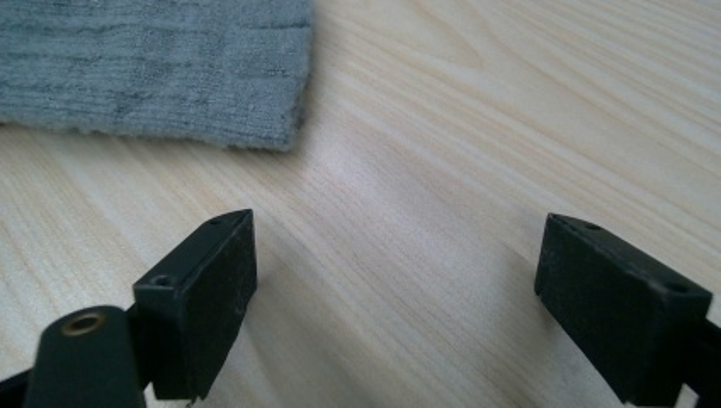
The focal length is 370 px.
<question>depth of the surface at (590, 65)
Measure in cm.</question>
<answer>14.3</answer>
<question>I'd like to know the distance between the glove @ (153, 68) and the surface at (269, 250). Measure in cm.</question>
<answer>7.5</answer>
<question>Estimate how far from the lens the glove @ (153, 68) is. Measure in cm.</question>
<answer>12.5</answer>
<question>What is the depth value of the surface at (380, 233) in cm?</question>
<answer>11.1</answer>
<question>Calculate the distance from the surface at (380, 233) to the surface at (221, 181). Measure in cm.</question>
<answer>5.4</answer>
<question>Distance between the surface at (488, 332) and the surface at (524, 298) please
Measure in cm.</question>
<answer>1.5</answer>
<question>Find the distance between the surface at (216, 211) and the surface at (590, 65). Measure in cm.</question>
<answer>14.8</answer>
<question>Determine whether the surface at (488, 332) is positioned at a distance of less than 20 cm from the camera.</question>
<answer>Yes.</answer>
